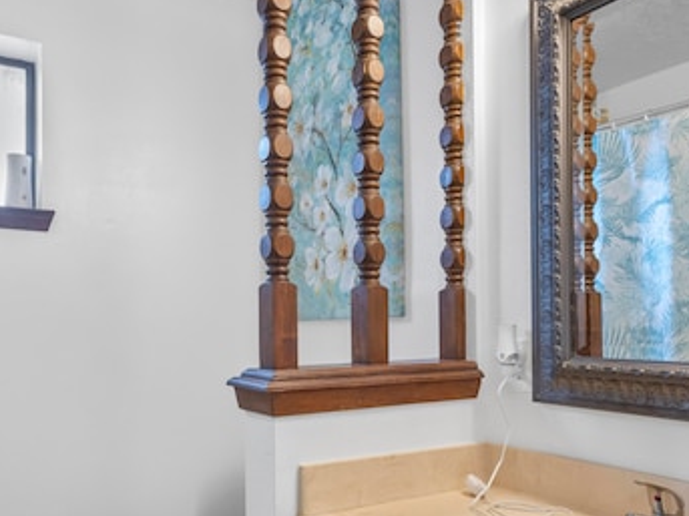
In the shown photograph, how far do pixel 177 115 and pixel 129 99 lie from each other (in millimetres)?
188

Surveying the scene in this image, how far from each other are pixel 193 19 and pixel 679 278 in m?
1.91

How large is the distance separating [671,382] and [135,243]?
1.66 m

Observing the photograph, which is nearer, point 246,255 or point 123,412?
point 123,412

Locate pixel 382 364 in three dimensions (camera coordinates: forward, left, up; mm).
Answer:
(1220, -72, -219)

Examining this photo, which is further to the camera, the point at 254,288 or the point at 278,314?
the point at 254,288

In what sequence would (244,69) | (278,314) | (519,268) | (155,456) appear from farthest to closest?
(244,69) → (155,456) → (519,268) → (278,314)

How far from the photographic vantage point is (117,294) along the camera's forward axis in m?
2.02

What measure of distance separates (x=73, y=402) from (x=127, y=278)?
48 cm

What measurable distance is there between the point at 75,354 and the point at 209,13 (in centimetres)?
140

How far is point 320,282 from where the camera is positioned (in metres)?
2.06

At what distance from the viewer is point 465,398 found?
4.44 ft

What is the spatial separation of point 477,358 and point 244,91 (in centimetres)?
153

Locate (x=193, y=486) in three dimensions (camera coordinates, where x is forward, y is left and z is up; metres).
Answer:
(2.11, 0.57, -0.86)

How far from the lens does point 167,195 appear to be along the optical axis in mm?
2181

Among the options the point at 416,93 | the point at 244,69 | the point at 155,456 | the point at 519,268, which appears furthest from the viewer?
the point at 244,69

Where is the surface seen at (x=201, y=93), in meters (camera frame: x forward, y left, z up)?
(2.31, 0.56, 0.63)

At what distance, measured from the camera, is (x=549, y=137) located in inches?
50.6

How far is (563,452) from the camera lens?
122 centimetres

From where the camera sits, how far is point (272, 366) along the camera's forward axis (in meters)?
1.10

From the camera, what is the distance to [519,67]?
139 cm

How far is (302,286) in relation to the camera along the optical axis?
2118 millimetres

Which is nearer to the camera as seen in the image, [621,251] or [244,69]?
[621,251]
